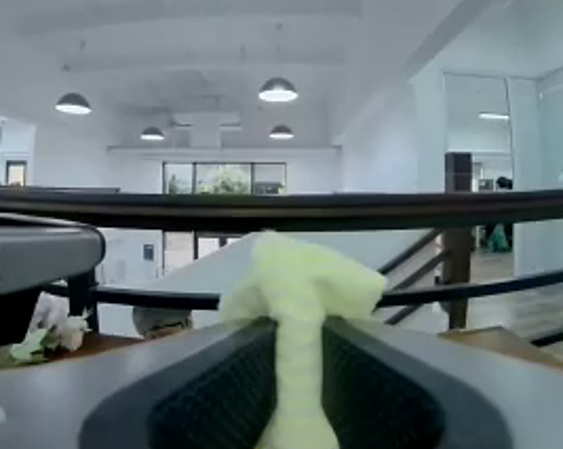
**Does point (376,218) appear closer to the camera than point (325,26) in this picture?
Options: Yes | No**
Yes

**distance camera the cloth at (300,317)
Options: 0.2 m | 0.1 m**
0.1 m

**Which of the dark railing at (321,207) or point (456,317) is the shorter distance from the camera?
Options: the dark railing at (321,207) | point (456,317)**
the dark railing at (321,207)

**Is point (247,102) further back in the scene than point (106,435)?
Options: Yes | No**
Yes

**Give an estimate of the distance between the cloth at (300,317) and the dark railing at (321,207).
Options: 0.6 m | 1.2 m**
0.6 m

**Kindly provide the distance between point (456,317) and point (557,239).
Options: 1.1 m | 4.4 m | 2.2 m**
2.2 m

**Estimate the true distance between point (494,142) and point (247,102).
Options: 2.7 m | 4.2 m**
4.2 m

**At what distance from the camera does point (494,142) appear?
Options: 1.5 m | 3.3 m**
3.3 m

